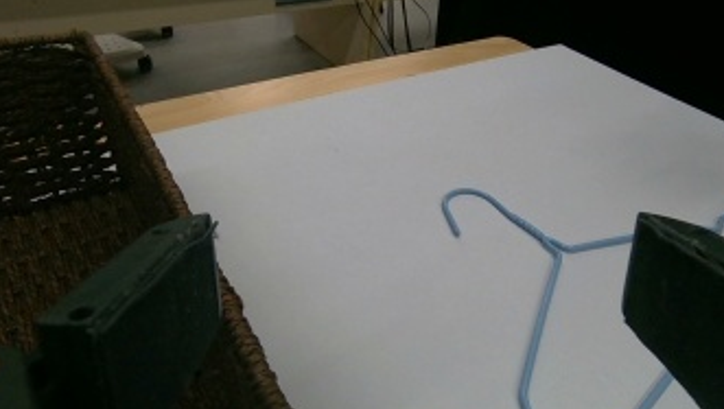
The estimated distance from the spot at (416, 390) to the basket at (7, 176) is 29.6 cm.
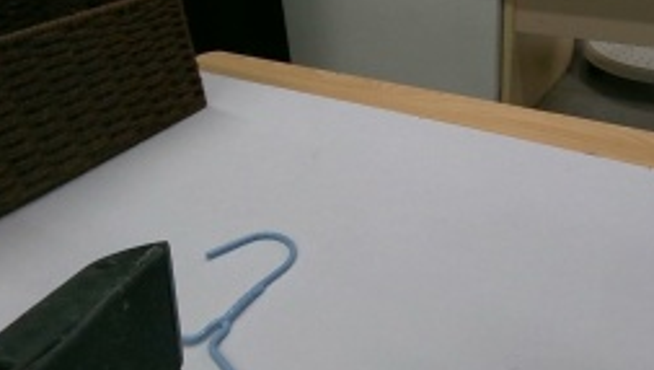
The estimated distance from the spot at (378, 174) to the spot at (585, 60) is 177.0 cm.
